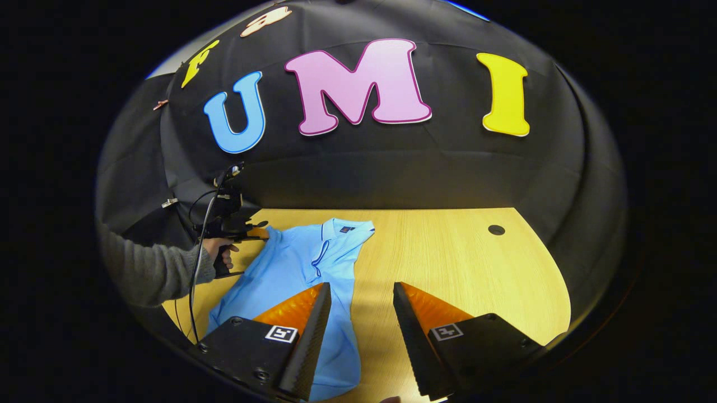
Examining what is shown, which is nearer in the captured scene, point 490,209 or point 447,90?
point 447,90

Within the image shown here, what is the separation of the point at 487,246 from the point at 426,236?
17.2 centimetres

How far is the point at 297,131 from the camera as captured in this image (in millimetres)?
463

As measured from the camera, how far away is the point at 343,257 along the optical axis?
1.433 ft

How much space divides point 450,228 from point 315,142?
47.9cm

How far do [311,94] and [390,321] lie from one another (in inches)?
23.95

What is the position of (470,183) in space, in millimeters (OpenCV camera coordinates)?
(350, -81, 481)

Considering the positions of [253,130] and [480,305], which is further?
[253,130]

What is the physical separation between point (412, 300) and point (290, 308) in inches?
3.44

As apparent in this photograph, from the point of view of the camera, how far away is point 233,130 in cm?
46.0

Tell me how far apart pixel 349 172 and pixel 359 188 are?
7.4 centimetres

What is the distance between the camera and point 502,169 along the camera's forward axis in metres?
0.416

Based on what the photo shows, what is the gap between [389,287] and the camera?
0.322 m

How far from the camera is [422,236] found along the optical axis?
456mm

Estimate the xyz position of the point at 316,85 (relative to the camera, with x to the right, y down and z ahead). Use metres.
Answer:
(-0.114, -0.364, 0.363)

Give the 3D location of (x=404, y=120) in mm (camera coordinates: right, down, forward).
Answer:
(116, -252, 404)

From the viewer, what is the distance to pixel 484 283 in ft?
0.862

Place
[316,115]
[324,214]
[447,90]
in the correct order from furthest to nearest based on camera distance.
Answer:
[324,214] → [316,115] → [447,90]

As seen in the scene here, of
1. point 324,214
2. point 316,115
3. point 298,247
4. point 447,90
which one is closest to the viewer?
point 447,90

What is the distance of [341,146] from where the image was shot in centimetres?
48.6

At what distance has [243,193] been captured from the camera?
707mm

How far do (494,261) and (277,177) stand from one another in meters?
0.733
